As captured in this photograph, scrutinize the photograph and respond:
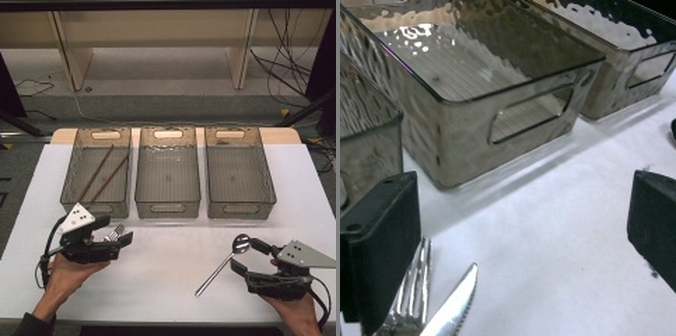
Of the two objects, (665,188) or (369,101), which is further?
(369,101)

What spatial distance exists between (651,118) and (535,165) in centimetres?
17.3

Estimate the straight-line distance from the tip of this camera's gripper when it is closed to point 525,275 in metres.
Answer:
0.09

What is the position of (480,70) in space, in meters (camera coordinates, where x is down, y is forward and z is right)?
(-0.110, 0.343, -0.031)

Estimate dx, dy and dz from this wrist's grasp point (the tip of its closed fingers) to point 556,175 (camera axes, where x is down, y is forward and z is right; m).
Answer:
(-0.001, 0.137, 0.032)

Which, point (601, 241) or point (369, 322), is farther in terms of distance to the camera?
point (601, 241)

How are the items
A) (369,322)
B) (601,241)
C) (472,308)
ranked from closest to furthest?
(369,322)
(472,308)
(601,241)

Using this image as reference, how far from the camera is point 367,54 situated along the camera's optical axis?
0.22m

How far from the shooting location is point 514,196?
22.6 cm

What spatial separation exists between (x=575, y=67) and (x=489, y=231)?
0.13 m

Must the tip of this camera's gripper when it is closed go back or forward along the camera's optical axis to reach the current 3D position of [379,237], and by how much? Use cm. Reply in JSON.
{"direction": "back", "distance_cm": 4.5}

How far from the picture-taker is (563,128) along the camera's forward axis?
0.28 metres

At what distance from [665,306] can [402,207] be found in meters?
0.18

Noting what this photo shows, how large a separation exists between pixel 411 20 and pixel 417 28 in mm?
12

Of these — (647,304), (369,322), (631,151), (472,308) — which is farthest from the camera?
(631,151)

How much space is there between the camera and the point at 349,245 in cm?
6.2

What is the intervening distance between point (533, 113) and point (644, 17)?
0.21 m

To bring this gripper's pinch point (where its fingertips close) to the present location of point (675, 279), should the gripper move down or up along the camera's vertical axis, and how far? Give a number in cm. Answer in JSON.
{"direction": "down", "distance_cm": 2.2}

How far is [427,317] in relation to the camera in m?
0.16

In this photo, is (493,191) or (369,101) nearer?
(369,101)

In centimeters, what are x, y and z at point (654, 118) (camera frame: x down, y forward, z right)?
(-5.6, 34.4, 16.4)

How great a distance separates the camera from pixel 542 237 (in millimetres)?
206

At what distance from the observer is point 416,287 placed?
0.17 metres

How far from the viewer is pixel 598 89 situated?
0.29m

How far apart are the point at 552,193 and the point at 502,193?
3.9 centimetres

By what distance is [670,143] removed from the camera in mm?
314

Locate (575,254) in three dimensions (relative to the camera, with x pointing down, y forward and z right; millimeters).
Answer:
(57, 202, 45)
